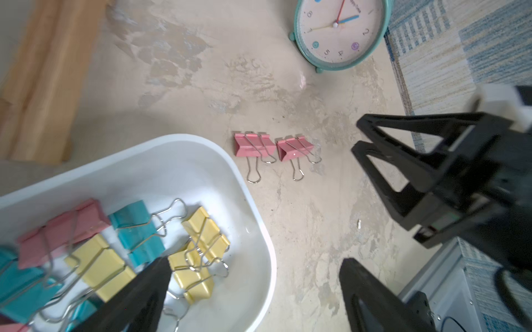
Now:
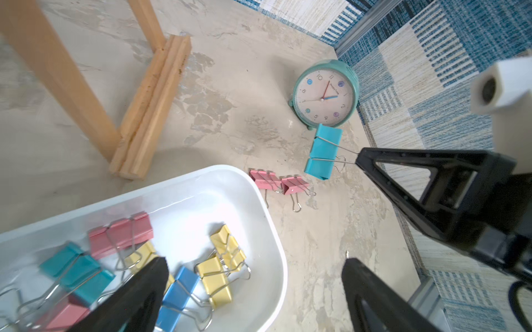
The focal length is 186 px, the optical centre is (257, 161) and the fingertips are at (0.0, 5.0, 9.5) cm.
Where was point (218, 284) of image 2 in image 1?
[193, 279]
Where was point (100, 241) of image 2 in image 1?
[32, 245]
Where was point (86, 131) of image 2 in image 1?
out of view
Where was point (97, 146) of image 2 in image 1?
out of view
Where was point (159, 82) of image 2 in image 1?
[63, 9]
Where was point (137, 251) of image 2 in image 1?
[73, 254]
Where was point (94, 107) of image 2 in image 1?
out of view
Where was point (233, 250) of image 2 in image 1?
[211, 239]
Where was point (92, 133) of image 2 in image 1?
out of view
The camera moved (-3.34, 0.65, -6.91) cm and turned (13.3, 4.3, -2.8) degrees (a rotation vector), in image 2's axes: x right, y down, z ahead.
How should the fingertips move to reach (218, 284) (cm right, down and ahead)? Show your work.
Match in image 1: (193, 279)
Lens distortion: small
Without the rotation = (193, 279) rotated by (-13.3, -4.3, 2.8) degrees = (153, 353)
Disparity in y = 353 - 284 = 69 px
Pixels from centre = 353 - 161 = 192 px
Depth = (focal length × move down - pixels from centre × move ahead) / disparity = (186 × 0.65 - 192 × (-6.91)) / 69 = (120.9 - (-1326.72)) / 69 = 1447.62 / 69 = 21.0 cm
Right of the camera ≈ -4.3 cm
Down from the camera ≈ 13.1 cm
Offset = (right, down, depth) - fingertips = (-4.3, 13.1, 21.0) - (0.0, 5.0, 9.5) = (-4.3, 8.1, 11.5) cm
If I closed now, would that point be between the fingertips? no
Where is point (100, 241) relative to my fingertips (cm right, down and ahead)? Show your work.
Match in image 1: (32, 245)
Lens distortion: small
Without the rotation = (32, 245) rotated by (-13.3, -4.3, 2.8) degrees = (-53, 303)
Disparity in x = -53 - 100 = -153 px
Pixels from centre = -53 - 257 = -310 px
Depth = (focal length × move right - pixels from centre × move ahead) / disparity = (186 × (-3.34) - (-310) × (-6.91)) / (-153) = (-621.24 - 2142.1) / (-153) = -2763.34 / (-153) = 18.1 cm
Right of the camera ≈ -15.3 cm
Down from the camera ≈ 7.3 cm
Offset = (right, down, depth) - fingertips = (-15.3, 7.3, 18.1) - (0.0, 5.0, 9.5) = (-15.3, 2.3, 8.6) cm
If I closed now, would that point be between the fingertips? no
